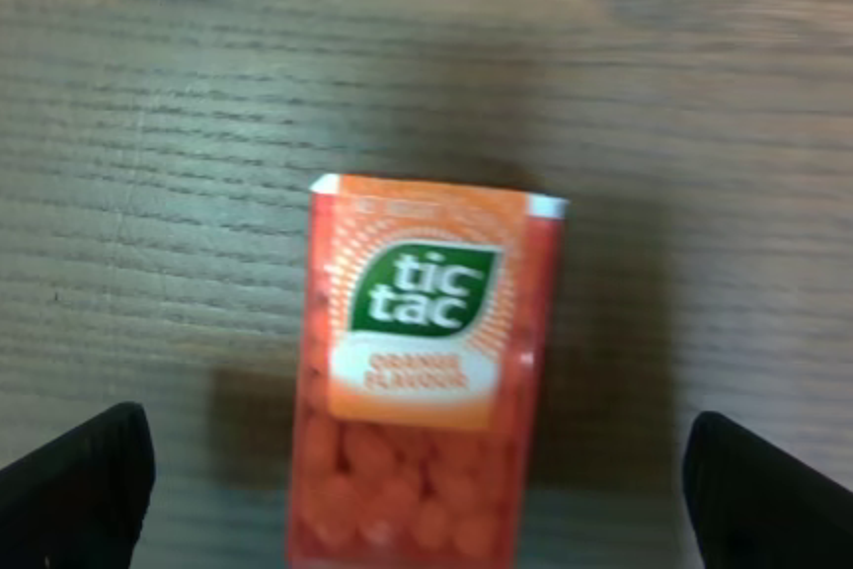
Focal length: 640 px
In the picture from the camera on the wrist, what's the up/down difference between the orange mint box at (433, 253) and the gripper's direction line?
Answer:
2.9 cm up
Give the lateral move that would center the gripper on the orange mint box.
Answer:
0.3 cm to the right
What's the approach distance from the fingertips to the orange mint box?
Answer:
1.0 cm
